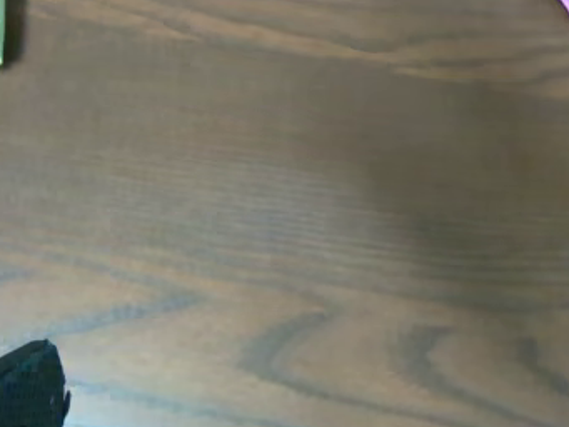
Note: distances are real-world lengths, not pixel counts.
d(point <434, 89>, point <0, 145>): 30.0 centimeters.
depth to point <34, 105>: 36.9 centimeters.
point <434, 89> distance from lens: 39.1 centimeters.
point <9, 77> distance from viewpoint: 37.4 centimeters.
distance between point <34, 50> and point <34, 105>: 4.2 centimeters.
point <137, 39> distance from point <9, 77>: 8.9 centimeters.
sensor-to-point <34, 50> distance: 38.0 centimeters.
